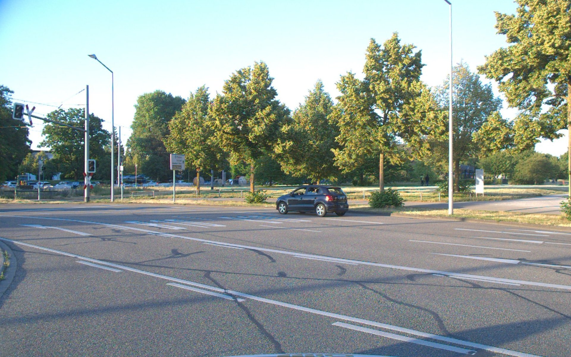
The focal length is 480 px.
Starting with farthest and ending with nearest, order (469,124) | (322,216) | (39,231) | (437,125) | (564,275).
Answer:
(469,124) → (437,125) → (322,216) → (39,231) → (564,275)

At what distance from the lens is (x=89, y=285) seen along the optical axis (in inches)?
273

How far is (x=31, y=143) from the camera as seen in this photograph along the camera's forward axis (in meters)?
60.2

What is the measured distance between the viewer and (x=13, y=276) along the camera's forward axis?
24.6ft

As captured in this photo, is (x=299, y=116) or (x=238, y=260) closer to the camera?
(x=238, y=260)

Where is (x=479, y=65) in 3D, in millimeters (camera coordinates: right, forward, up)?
(8479, 21479, 4673)

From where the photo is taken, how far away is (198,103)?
44.4m

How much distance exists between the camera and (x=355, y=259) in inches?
379

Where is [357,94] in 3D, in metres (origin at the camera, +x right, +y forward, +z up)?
(3.43, 24.59, 3.95)

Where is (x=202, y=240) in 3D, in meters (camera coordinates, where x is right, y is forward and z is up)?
(-2.27, 12.49, -1.60)

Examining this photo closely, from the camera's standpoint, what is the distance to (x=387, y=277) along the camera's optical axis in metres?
8.03

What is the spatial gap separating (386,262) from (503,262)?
236 cm

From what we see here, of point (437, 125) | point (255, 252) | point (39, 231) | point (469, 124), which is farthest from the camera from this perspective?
point (469, 124)

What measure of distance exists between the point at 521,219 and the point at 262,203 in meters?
17.3

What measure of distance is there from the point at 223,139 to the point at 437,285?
28175 mm

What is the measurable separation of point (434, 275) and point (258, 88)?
25.8m

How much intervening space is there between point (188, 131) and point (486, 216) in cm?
3068

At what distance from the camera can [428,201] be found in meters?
32.1

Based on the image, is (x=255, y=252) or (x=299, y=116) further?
(x=299, y=116)

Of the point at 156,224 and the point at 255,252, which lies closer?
the point at 255,252

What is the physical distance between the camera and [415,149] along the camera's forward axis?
1050 inches

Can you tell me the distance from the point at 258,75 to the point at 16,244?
2348cm

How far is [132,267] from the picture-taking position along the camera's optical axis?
8.60 m
